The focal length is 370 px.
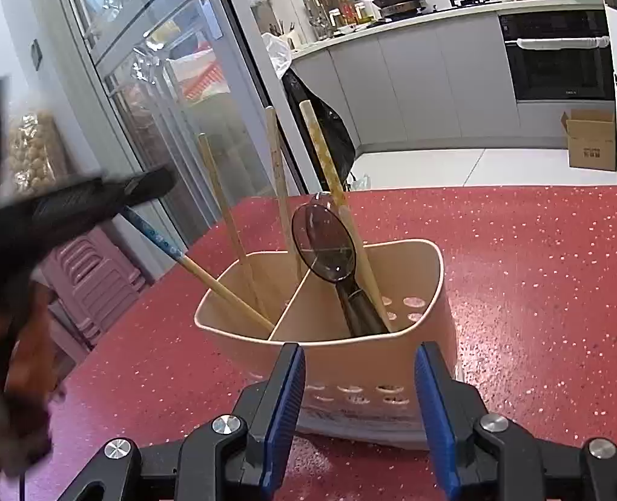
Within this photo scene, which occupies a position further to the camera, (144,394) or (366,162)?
(366,162)

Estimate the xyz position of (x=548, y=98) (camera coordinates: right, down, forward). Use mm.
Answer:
(1141, -762, 1430)

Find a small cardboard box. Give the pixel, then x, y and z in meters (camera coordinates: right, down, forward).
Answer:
(590, 139), at (1.230, -0.514, 1.249)

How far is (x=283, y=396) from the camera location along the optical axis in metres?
0.09

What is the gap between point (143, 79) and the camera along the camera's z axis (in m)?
0.83

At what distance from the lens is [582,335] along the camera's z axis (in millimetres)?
241

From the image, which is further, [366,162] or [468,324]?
[366,162]

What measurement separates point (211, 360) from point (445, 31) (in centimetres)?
187.6

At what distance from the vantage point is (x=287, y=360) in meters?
0.11

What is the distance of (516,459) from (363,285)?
0.17 m

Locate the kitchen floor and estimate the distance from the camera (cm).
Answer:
(428, 166), 192.5 cm

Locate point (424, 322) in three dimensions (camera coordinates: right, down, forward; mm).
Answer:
(53, 33, 163)

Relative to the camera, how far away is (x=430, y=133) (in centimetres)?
201.4

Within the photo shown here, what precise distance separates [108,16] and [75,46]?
270 millimetres

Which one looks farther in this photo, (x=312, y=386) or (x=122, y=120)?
(x=122, y=120)

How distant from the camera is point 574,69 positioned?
124.4 cm

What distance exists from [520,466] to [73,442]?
52.1 centimetres

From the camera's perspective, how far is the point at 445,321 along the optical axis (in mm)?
181

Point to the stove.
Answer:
[470,0]

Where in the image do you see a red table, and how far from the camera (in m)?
[549, 272], 0.312 m

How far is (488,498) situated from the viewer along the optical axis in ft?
0.20

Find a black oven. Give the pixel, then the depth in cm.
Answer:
(557,54), 125.9 cm
